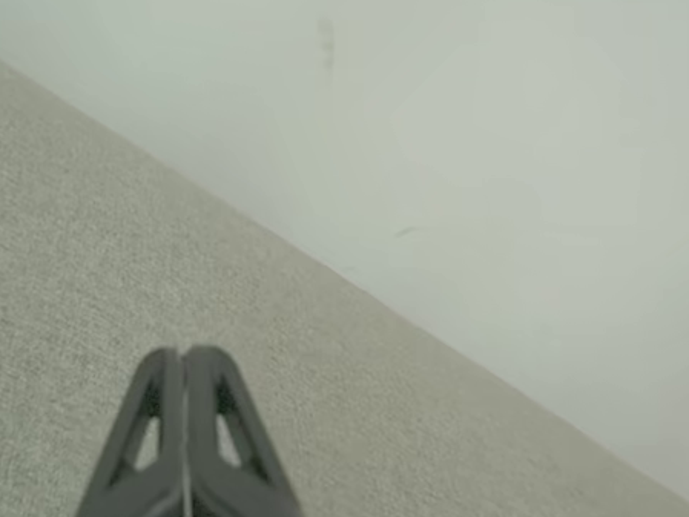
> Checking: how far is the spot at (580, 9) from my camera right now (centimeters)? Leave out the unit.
56.7
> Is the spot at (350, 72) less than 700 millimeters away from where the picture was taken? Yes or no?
yes
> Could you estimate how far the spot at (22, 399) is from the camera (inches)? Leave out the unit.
7.7
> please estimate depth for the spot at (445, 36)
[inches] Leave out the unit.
22.0
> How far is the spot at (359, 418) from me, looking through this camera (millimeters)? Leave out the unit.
311
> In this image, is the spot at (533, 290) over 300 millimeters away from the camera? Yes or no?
yes
